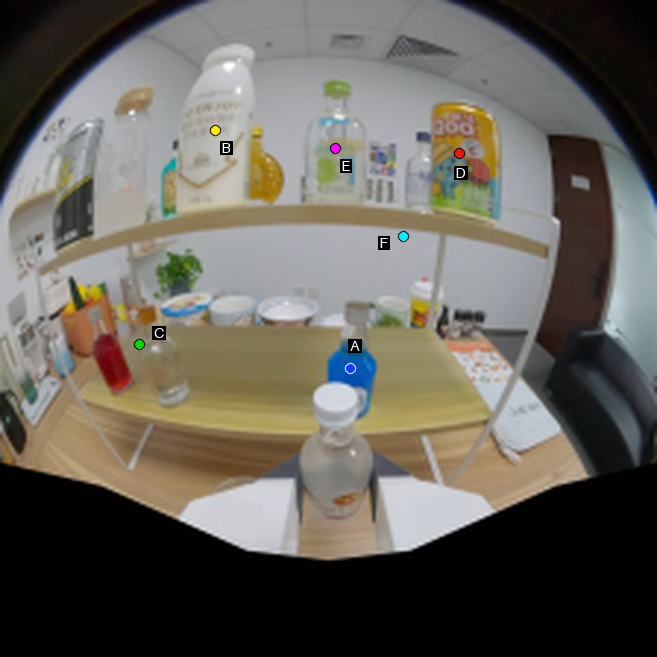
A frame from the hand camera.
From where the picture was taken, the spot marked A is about 19.1 centimetres away.
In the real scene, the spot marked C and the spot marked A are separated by 32.6 centimetres, point to point.
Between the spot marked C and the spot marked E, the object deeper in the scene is the spot marked C.
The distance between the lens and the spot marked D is 12.0 centimetres.
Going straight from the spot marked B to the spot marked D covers 15.4 centimetres.
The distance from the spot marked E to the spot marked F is 195.2 centimetres.
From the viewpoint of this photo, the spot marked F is 187.1 centimetres away.
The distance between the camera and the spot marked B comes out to 10.6 centimetres.
